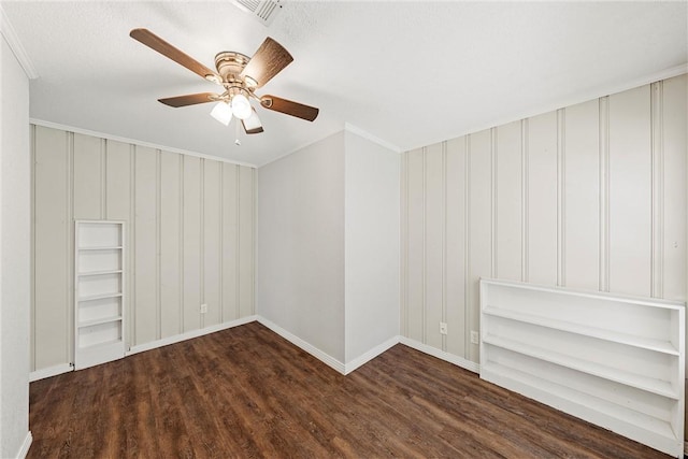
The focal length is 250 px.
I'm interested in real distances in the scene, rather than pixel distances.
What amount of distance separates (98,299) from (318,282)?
242 centimetres

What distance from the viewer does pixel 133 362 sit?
8.89ft

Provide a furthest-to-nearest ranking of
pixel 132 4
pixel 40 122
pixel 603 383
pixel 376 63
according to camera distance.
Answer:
pixel 40 122, pixel 603 383, pixel 376 63, pixel 132 4

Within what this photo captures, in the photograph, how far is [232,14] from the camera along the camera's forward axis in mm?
1244

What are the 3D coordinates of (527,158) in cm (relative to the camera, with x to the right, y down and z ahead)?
(166, -64, 229)

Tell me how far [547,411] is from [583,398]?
283mm

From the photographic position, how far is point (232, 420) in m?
1.90

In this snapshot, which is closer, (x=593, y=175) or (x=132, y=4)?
(x=132, y=4)

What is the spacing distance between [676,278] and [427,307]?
6.17ft

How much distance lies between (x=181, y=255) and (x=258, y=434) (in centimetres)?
245

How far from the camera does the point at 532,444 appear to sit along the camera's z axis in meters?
1.70

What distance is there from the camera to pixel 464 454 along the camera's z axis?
5.34 feet

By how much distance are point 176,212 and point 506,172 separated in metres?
3.85

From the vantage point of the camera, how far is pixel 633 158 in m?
1.82

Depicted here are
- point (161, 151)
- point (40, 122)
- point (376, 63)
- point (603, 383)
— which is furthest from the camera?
point (161, 151)

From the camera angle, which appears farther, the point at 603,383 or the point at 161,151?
the point at 161,151

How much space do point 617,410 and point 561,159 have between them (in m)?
1.92

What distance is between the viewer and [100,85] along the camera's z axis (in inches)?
73.1

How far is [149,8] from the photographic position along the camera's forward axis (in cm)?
121

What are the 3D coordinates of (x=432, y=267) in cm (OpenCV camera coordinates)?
(103, 44, 293)

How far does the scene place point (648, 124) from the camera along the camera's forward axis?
5.79ft

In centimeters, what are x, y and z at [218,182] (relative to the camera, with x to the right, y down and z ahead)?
(-181, -68, 364)

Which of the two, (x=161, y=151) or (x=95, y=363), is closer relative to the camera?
(x=95, y=363)
